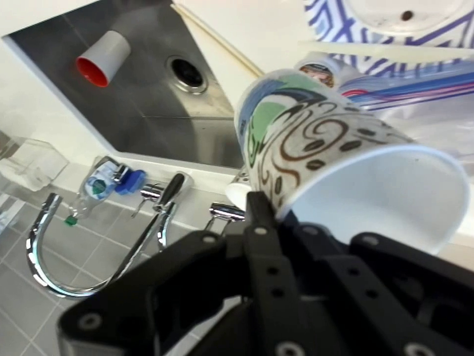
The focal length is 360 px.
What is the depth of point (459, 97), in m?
0.31
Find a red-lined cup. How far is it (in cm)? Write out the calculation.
Location: (111, 52)
Edge pixels: (85, 78), (126, 38)
Size in the image = √((126 − 85)² + (78 − 38)²) = 57 px
Real size ≈ 13.8 cm
Distance from the camera = focal length × real size / size in the image = 360 × 13.8 / 57 = 87.2 cm
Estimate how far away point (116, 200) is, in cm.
109.0
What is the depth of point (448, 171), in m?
0.15
